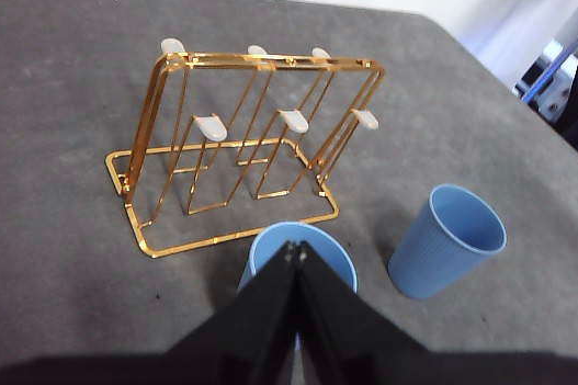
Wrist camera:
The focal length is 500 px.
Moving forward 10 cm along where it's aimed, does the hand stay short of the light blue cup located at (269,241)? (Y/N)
Y

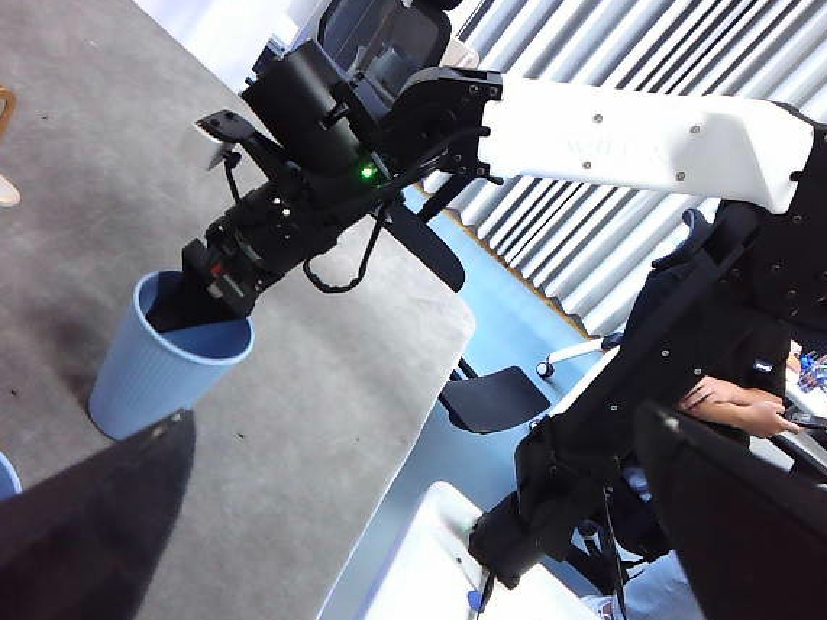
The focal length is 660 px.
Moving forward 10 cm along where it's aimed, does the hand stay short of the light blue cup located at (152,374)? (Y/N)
Y

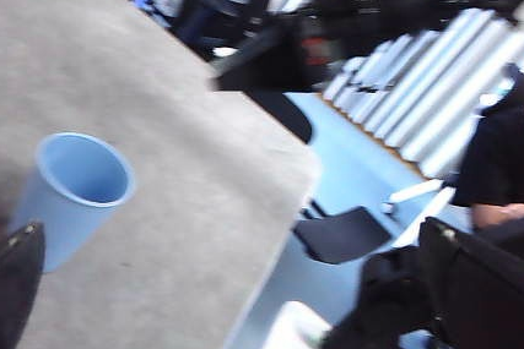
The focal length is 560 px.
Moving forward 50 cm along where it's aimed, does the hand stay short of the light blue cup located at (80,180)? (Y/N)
N

